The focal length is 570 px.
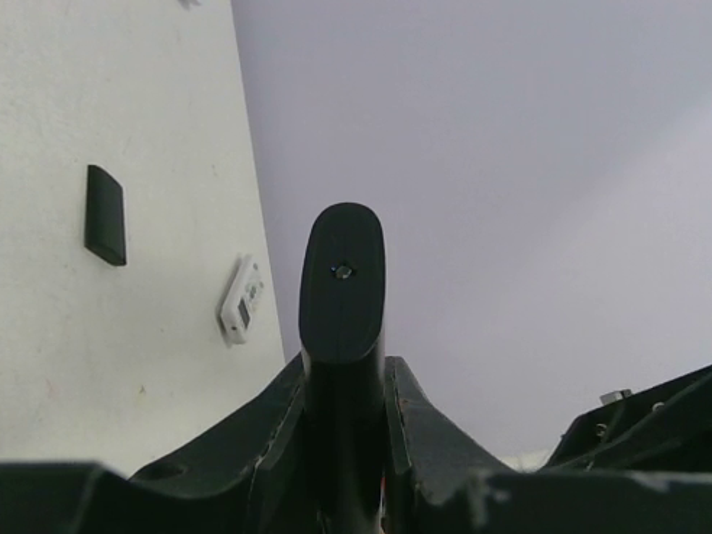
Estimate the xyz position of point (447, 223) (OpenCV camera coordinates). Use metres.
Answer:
(0.136, -0.064, 0.843)

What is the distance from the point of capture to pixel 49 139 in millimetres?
357

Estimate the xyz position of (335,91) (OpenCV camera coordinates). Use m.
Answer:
(-0.031, -0.262, 0.869)

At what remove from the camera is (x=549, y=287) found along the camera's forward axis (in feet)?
2.71

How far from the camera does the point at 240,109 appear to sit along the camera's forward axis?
80.6 centimetres

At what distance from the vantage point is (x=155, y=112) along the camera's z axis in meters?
0.52

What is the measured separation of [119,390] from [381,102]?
24.05 inches

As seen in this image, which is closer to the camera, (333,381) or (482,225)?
(333,381)

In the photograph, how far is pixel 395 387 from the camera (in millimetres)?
112

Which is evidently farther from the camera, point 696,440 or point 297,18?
point 297,18

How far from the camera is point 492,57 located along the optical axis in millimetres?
846

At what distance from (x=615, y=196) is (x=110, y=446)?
738 mm

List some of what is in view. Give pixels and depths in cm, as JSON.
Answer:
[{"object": "small white remote", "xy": [242, 298], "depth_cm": 61.9}]

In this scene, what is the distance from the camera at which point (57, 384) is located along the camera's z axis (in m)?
0.32

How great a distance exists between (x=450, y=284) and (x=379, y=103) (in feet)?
0.95

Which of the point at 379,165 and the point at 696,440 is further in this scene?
the point at 379,165

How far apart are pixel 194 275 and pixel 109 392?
0.623ft

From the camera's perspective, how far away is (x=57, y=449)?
0.31 metres
